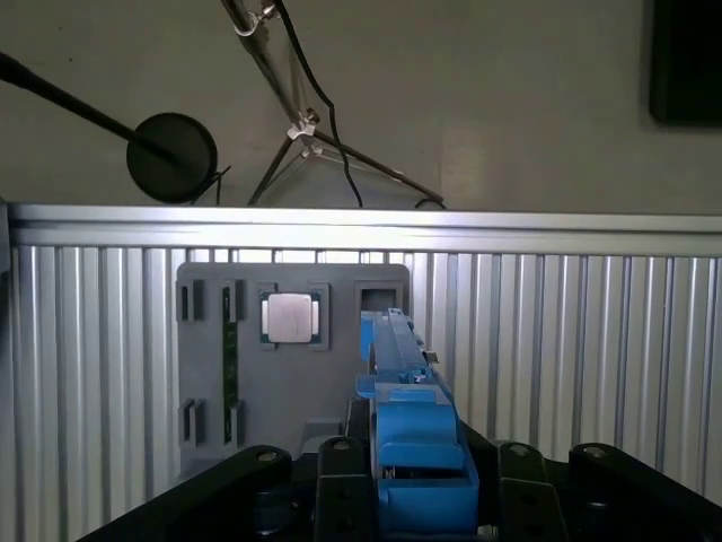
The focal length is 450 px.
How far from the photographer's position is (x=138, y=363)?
0.400m

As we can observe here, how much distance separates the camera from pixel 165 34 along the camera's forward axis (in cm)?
119.7

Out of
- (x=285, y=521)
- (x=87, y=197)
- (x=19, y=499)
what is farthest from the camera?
(x=87, y=197)

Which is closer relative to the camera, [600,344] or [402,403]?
[402,403]

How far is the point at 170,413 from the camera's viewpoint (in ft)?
1.309

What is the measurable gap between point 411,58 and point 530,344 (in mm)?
1047

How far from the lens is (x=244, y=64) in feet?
3.937

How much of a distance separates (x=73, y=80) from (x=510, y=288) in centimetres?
131.8

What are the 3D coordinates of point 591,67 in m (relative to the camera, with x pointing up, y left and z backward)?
(0.584, -0.643, -1.230)

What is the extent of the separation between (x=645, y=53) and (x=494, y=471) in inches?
59.61

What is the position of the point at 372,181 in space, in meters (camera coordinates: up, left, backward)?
(0.257, -0.033, -1.199)

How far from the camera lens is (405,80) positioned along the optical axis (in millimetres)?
1218

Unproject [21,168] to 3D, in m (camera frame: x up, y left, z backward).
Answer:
(0.291, 0.909, -1.186)

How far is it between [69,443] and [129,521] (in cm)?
39.3

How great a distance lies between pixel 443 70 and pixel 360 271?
1.034 m

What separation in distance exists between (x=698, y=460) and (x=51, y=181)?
1.447 metres

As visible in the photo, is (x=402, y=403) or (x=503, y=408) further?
(x=503, y=408)

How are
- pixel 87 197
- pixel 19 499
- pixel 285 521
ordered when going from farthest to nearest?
pixel 87 197
pixel 19 499
pixel 285 521

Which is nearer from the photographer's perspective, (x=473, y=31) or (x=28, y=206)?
(x=28, y=206)

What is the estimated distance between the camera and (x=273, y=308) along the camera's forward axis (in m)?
0.382

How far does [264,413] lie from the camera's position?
0.392 meters

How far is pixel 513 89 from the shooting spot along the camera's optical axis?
122.4 centimetres

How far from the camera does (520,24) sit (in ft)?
4.046
